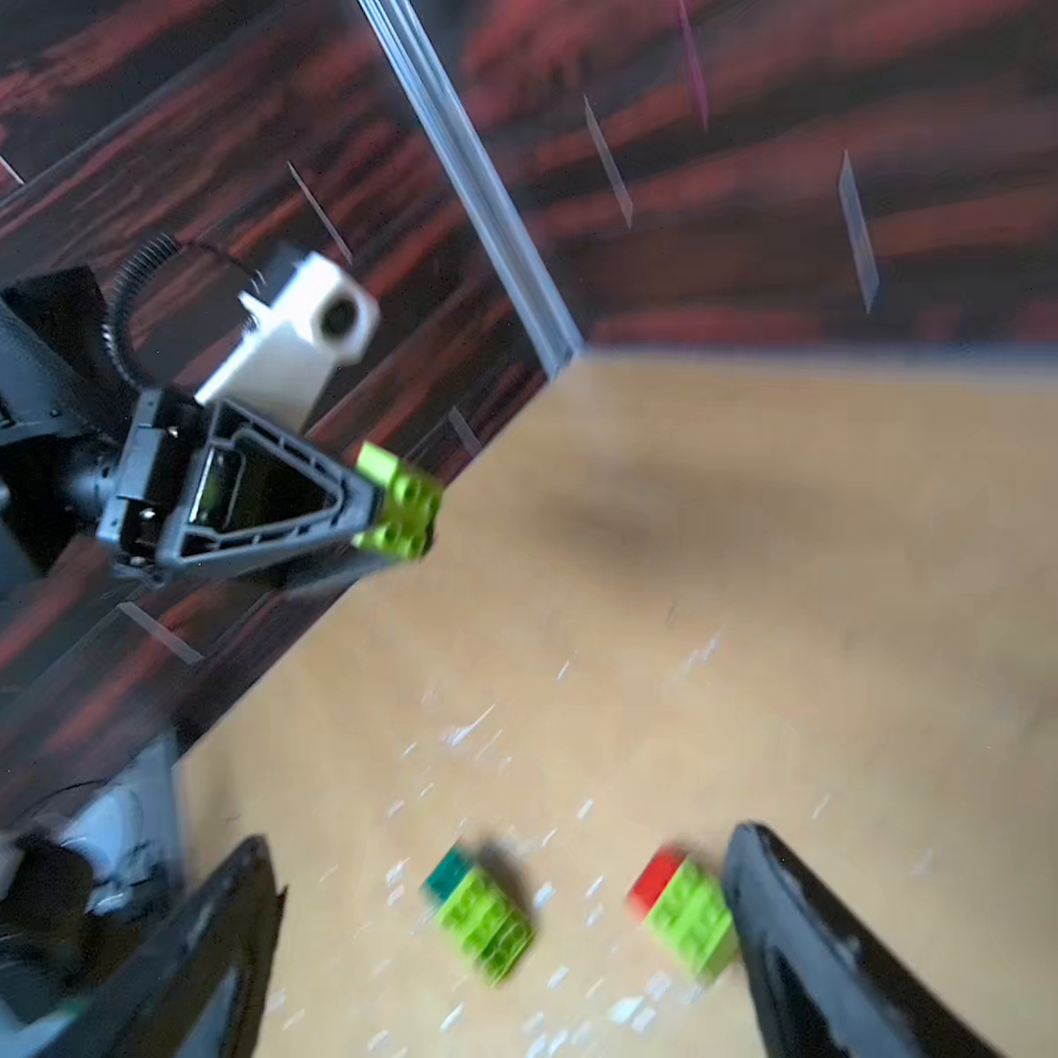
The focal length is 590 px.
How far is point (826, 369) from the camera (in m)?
0.558
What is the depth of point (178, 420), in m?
0.245
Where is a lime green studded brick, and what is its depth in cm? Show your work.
Location: (477, 916)
Endpoints: (460, 947), (511, 903)
Size in pixels = √((511 − 460)² + (947 − 903)²) = 67 px
Actual size ≈ 3.7 cm
Distance from the camera = focal length × actual size / size in pixels = 590 × 3.7 / 67 = 32.6 cm
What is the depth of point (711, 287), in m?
0.620
